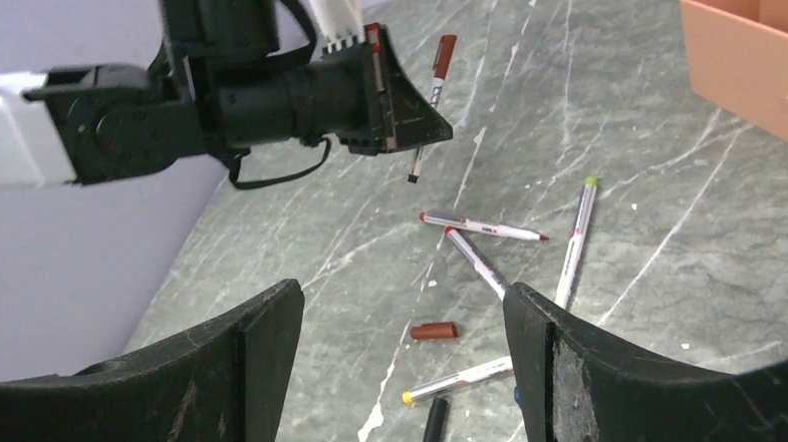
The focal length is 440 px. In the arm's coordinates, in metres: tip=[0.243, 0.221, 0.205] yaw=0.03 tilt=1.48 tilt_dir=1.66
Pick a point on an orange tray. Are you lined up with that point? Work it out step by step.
Orange tray: at (760, 60)
Spot straight below the gripper: (571, 407)
Gap right in the picture ≈ 0.166 m
Gap up in the picture ≈ 0.165 m
Picture right, in the arm's axes = (cos(yaw), sin(yaw)) = (cos(0.03), sin(0.03)) = (1.000, 0.030)
Picture up, in the arm's axes = (-sin(yaw), cos(yaw)) = (-0.030, 1.000)
Move = gap right × picture right + gap up × picture up = 0.166 × (1.000, 0.030) + 0.165 × (-0.030, 1.000) = (0.161, 0.170) m
Target = tip + move = (0.243, 0.221) + (0.161, 0.170) = (0.404, 0.391) m
Distance to move = √(0.161² + 0.170²) = 0.234 m
Lined up (within 0.02 m)? 0.234 ≥ 0.02, so no
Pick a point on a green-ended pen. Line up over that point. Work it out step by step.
Green-ended pen: at (578, 242)
Spot straight below the gripper: (571, 407)
Gap right in the picture ≈ 0.030 m
Gap up in the picture ≈ 0.117 m
Picture right, in the arm's axes = (cos(yaw), sin(yaw)) = (cos(0.03), sin(0.03)) = (1.000, 0.030)
Picture up, in the arm's axes = (-sin(yaw), cos(yaw)) = (-0.030, 1.000)
Move = gap right × picture right + gap up × picture up = 0.030 × (1.000, 0.030) + 0.117 × (-0.030, 1.000) = (0.026, 0.118) m
Target = tip + move = (0.243, 0.221) + (0.026, 0.118) = (0.269, 0.339) m
Distance to move = √(0.026² + 0.118²) = 0.121 m
Lined up before moving (within 0.02 m)? 0.121 ≥ 0.02, so no
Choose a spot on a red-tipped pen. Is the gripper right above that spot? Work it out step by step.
Red-tipped pen: at (483, 227)
Spot straight below the gripper: (571, 407)
Gap right in the picture ≈ -0.046 m
Gap up in the picture ≈ 0.158 m
Picture right, in the arm's axes = (cos(yaw), sin(yaw)) = (cos(0.03), sin(0.03)) = (1.000, 0.030)
Picture up, in the arm's axes = (-sin(yaw), cos(yaw)) = (-0.030, 1.000)
Move = gap right × picture right + gap up × picture up = -0.046 × (1.000, 0.030) + 0.158 × (-0.030, 1.000) = (-0.051, 0.157) m
Target = tip + move = (0.243, 0.221) + (-0.051, 0.157) = (0.192, 0.378) m
Distance to move = √((-0.051)² + 0.157²) = 0.165 m
Lined up (within 0.02 m)? 0.165 ≥ 0.02, so no
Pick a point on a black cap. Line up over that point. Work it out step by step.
Black cap: at (434, 426)
Spot straight below the gripper: (571, 407)
Gap right in the picture ≈ -0.101 m
Gap up in the picture ≈ -0.003 m
Picture right, in the arm's axes = (cos(yaw), sin(yaw)) = (cos(0.03), sin(0.03)) = (1.000, 0.030)
Picture up, in the arm's axes = (-sin(yaw), cos(yaw)) = (-0.030, 1.000)
Move = gap right × picture right + gap up × picture up = -0.101 × (1.000, 0.030) + (-0.003) × (-0.030, 1.000) = (-0.101, -0.006) m
Target = tip + move = (0.243, 0.221) + (-0.101, -0.006) = (0.142, 0.215) m
Distance to move = √((-0.101)² + (-0.006)²) = 0.101 m
Lined up before moving (within 0.02 m)? 0.101 ≥ 0.02, so no
